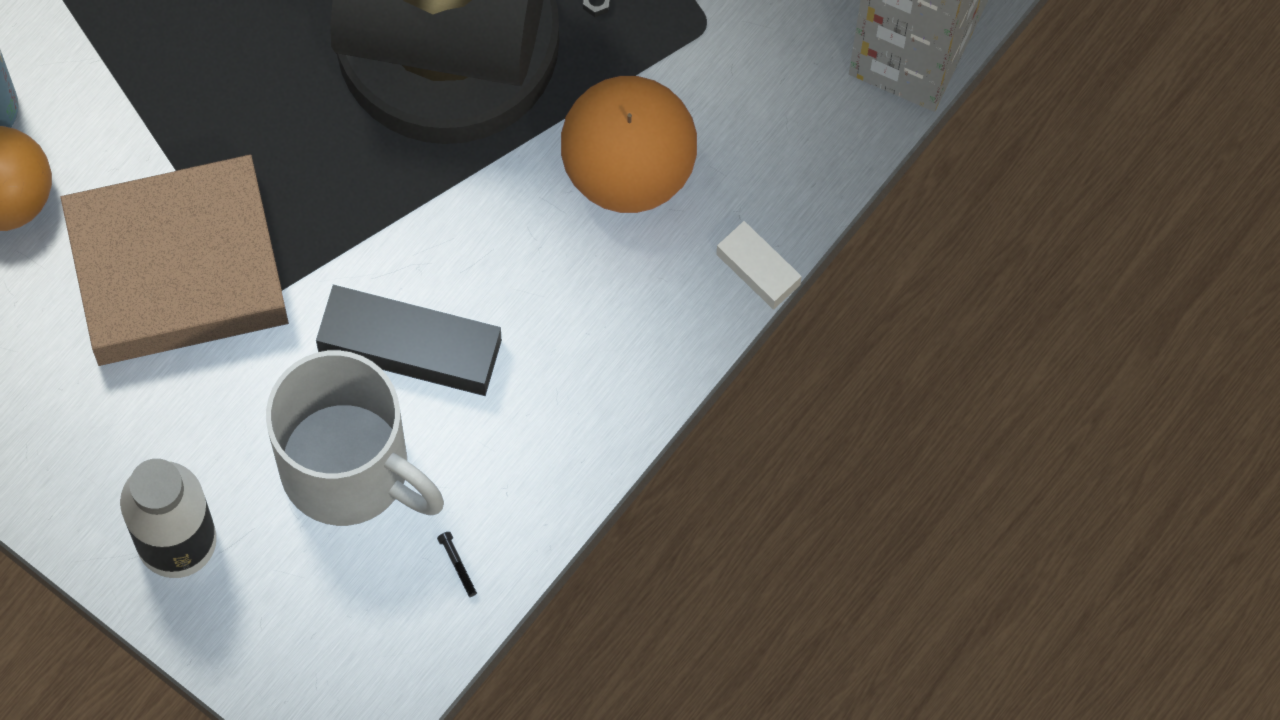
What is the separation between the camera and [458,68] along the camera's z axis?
2.40 metres

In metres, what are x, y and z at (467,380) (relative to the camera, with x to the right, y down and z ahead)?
(-0.104, 0.012, 2.418)

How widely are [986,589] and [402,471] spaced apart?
1.10 metres

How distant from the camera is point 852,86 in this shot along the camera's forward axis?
2.50m

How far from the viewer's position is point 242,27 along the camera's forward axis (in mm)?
2511

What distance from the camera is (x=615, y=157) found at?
241.1cm

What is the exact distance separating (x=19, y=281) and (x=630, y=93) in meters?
0.39

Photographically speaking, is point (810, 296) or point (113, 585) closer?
point (113, 585)

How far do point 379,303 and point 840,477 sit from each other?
3.276 feet

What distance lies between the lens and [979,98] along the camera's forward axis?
3.47 meters

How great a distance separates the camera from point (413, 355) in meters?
2.42

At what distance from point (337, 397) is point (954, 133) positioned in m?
1.16

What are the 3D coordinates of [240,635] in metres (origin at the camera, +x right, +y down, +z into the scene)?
(-0.238, 0.164, 2.391)

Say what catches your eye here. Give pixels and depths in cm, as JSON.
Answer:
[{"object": "box", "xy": [174, 260], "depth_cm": 242.6}, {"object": "bottle", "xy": [168, 518], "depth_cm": 231.0}]

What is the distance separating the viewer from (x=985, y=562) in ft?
10.97

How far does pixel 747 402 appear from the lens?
11.100 feet

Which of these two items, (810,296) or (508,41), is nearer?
(508,41)
